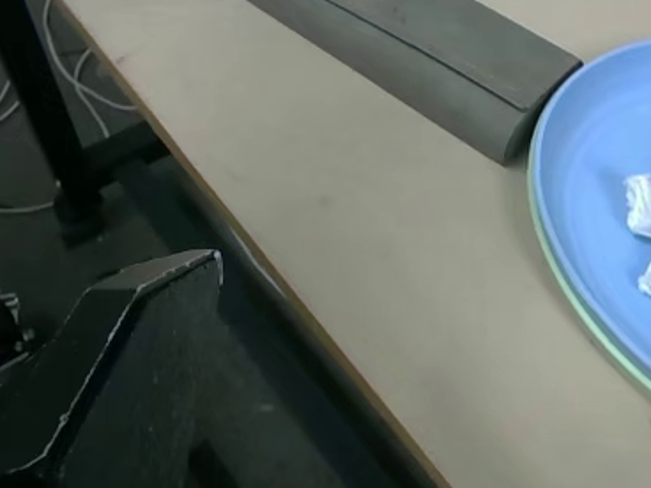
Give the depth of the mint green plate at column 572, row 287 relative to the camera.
In this image, the depth of the mint green plate at column 572, row 287 is roughly 8.5 in.
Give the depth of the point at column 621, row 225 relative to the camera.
In this image, the depth of the point at column 621, row 225 is roughly 9.6 in.
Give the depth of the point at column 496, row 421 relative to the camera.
In this image, the depth of the point at column 496, row 421 is roughly 8.5 in.
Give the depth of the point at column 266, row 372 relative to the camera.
In this image, the depth of the point at column 266, row 372 is roughly 35.0 in.
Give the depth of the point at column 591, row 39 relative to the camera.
In this image, the depth of the point at column 591, row 39 is roughly 12.1 in.
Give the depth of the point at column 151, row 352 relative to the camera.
In this image, the depth of the point at column 151, row 352 is roughly 3.1 in.
